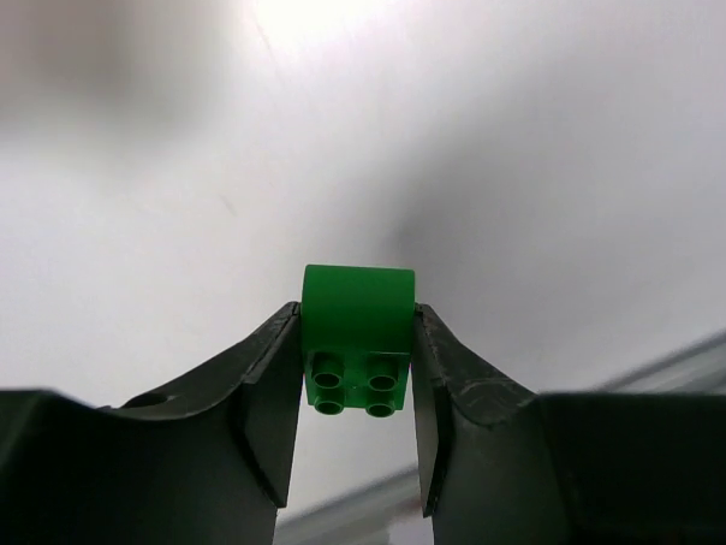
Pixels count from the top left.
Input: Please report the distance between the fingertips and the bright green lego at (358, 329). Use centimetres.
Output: 1.3
